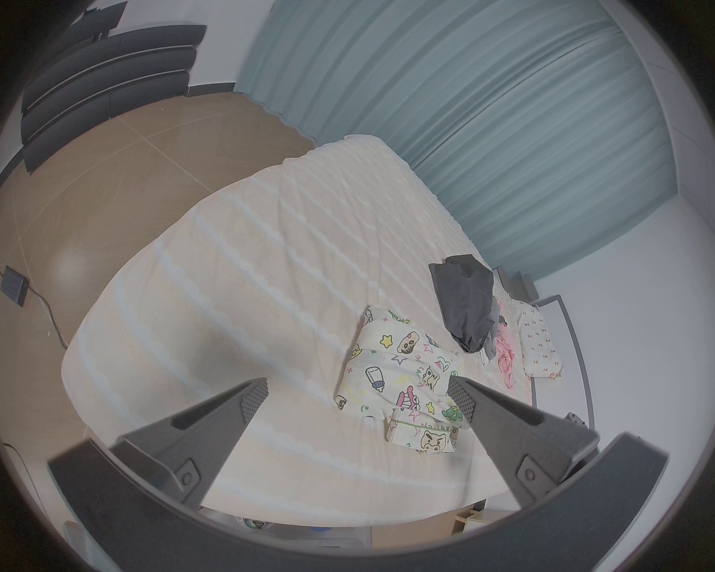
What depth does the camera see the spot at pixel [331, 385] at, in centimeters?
About 25.3 cm from the camera.
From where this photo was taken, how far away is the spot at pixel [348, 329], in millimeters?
The camera is 314 mm from the spot at pixel [348, 329].
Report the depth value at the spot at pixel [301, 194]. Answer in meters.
About 0.382 m.
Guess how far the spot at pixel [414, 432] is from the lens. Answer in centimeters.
Maybe 26.6 cm.
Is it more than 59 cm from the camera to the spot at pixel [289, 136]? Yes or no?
Yes
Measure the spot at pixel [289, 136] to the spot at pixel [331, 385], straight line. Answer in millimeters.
approx 1681 mm
